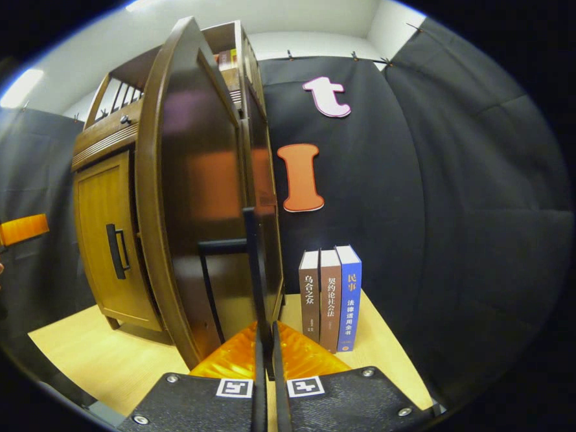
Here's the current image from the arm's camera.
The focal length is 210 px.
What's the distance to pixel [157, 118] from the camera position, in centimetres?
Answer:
Around 8 centimetres
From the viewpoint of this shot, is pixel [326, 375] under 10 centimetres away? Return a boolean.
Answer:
True
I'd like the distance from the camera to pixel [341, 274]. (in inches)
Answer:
Around 16 inches
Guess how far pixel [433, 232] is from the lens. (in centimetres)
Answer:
Around 80 centimetres
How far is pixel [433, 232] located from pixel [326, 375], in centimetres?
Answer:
Around 100 centimetres
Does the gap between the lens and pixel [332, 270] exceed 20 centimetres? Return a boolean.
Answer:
True
